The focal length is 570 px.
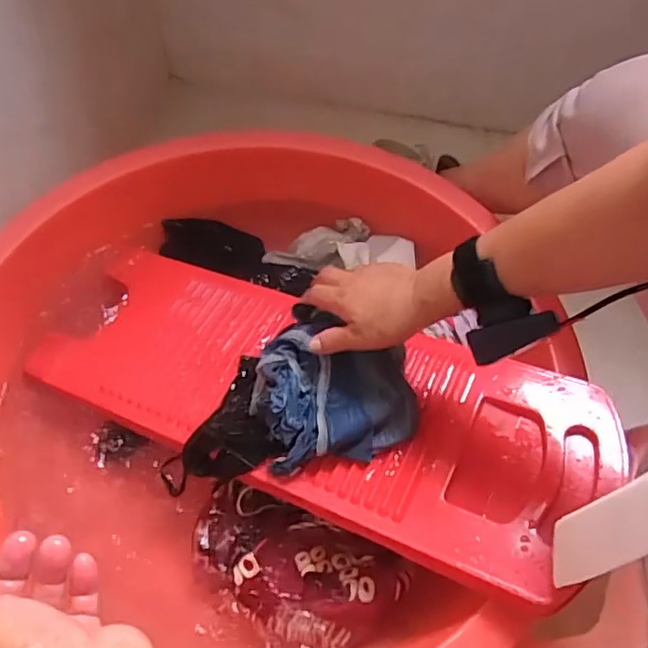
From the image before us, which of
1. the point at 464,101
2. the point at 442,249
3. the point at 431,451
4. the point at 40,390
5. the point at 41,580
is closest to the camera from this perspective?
the point at 41,580

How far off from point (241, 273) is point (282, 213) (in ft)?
0.402

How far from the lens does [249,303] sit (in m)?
0.682

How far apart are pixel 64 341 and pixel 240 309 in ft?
0.714

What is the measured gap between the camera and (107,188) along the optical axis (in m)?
0.726

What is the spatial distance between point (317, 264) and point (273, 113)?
18.99 inches

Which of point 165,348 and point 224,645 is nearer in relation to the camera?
point 224,645

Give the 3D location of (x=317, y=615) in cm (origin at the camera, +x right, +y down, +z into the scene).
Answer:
(-0.6, 27.6, 54.8)

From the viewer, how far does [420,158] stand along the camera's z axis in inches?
34.93

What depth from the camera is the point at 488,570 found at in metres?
0.472

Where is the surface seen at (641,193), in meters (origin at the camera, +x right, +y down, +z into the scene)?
(0.196, -0.081, 0.354)

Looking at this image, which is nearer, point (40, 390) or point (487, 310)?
point (487, 310)

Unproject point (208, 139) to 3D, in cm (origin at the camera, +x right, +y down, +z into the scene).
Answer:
(-15.0, -23.9, 74.4)

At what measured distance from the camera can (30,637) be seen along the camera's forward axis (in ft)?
0.742

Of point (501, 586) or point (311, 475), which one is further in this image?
point (311, 475)

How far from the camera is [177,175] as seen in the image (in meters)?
0.749

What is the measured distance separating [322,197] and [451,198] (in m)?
0.183

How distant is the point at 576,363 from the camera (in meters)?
0.562

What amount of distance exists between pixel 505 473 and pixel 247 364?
0.939 ft

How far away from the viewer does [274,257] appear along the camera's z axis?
0.762 meters

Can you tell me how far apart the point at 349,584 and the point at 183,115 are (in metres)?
0.918

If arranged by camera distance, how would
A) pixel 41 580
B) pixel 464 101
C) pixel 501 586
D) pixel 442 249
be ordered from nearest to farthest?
pixel 41 580 → pixel 501 586 → pixel 442 249 → pixel 464 101

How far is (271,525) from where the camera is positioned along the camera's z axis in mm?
594
